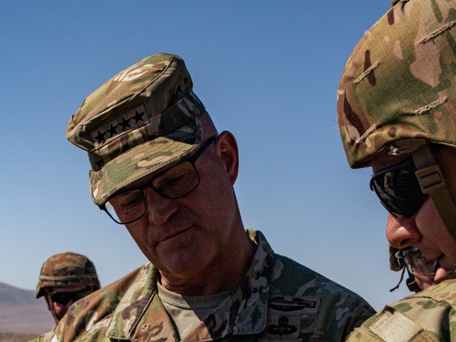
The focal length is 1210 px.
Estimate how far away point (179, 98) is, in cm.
163.5
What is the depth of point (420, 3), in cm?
109.2
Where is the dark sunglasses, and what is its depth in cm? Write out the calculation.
Position in the image: (399, 189)
Opposite edges: (388, 168), (413, 215)
Span in the image = sqrt((413 - 388)^2 + (215 - 168)^2) = 53 px
Real span ≈ 4.9 cm
Distance from the camera = focal length * real span / span in the image = 1210 * 4.9 / 53 = 111.9 cm
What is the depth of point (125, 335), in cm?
161.3
